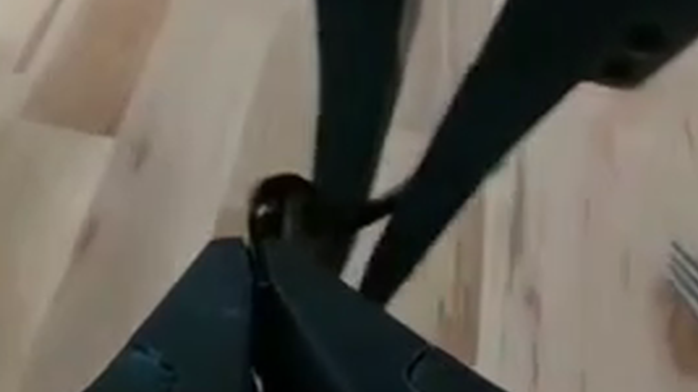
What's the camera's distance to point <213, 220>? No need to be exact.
29 centimeters.
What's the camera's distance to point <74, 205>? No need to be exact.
28 centimeters.
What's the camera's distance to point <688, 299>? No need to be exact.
30 centimeters.
